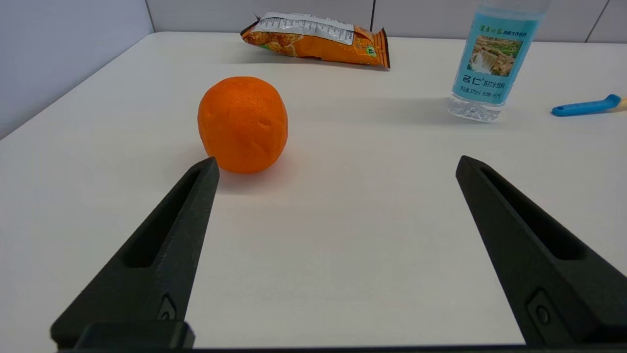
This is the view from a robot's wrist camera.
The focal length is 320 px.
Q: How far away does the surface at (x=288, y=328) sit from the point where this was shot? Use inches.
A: Approx. 7.0 inches.
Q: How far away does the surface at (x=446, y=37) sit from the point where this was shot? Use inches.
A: Approx. 23.3 inches.
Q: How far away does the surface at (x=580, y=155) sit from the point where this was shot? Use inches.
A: Approx. 12.1 inches.
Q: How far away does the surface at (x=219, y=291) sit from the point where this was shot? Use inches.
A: Approx. 7.6 inches.
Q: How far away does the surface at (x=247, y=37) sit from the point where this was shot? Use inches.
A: Approx. 17.9 inches.
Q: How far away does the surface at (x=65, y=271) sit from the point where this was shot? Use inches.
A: Approx. 7.9 inches.
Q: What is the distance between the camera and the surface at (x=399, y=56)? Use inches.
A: Approx. 20.2 inches.
